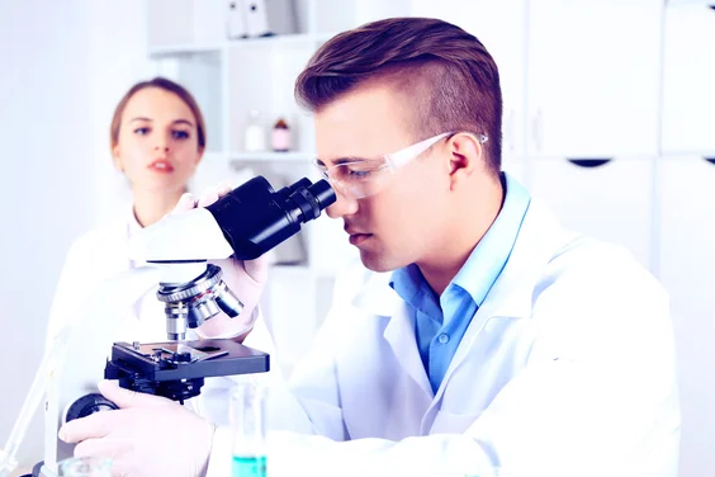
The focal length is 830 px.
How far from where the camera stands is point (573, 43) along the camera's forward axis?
107 inches

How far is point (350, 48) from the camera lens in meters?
1.53

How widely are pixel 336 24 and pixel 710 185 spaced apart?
1518 mm

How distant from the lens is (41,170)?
139 inches

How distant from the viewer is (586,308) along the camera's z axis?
51.3 inches

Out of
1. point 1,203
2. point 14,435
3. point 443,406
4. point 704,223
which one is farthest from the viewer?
point 1,203

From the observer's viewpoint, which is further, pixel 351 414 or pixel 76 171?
pixel 76 171

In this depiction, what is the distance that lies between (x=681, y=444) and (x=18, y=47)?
292cm

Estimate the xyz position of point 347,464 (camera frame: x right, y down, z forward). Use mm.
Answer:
(-13, 304, 1116)

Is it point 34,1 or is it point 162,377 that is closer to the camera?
point 162,377

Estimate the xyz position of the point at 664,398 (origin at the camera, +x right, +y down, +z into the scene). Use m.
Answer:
(0.48, 0.25, 1.29)

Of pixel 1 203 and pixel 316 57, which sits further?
pixel 1 203

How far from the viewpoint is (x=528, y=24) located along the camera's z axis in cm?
278

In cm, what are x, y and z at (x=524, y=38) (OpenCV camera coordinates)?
(56, -67, 279)

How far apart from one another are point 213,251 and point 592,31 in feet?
6.57

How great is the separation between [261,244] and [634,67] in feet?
6.17

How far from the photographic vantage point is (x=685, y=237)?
8.65 feet

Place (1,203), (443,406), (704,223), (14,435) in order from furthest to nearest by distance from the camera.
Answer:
1. (1,203)
2. (704,223)
3. (443,406)
4. (14,435)

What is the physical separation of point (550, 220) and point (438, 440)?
605 millimetres

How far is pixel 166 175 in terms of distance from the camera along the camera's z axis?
9.49 feet

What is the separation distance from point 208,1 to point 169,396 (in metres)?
2.96

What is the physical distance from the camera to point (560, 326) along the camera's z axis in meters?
1.32

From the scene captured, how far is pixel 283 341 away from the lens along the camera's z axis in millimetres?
3596
